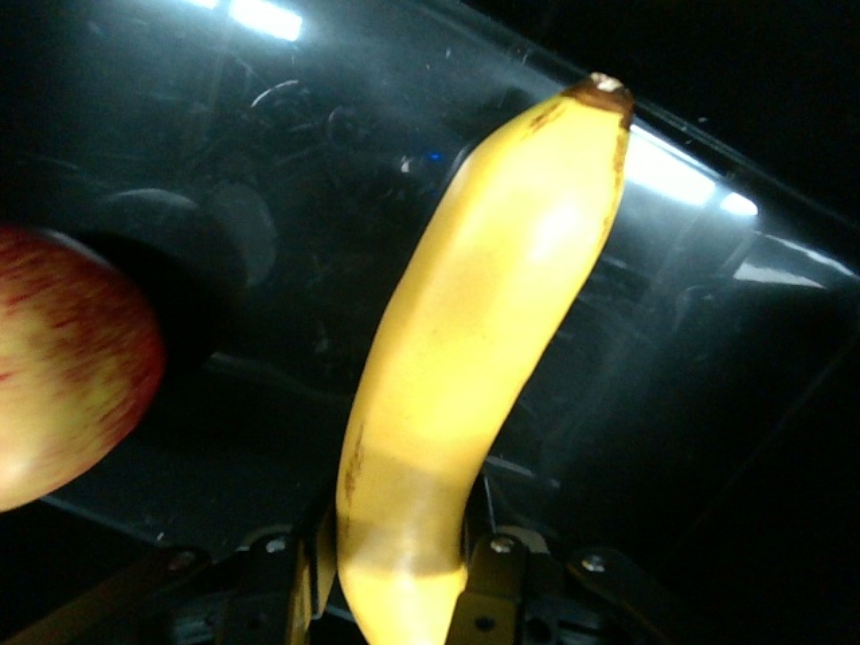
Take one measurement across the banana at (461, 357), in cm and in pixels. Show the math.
Actual size ≈ 14.1 cm
Endpoints: (356, 619), (571, 87)
Size in pixels = √((571 - 356)² + (619 - 87)²) = 574 px
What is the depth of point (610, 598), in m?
0.10
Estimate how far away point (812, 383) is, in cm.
17.0
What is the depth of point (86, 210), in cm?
15.8
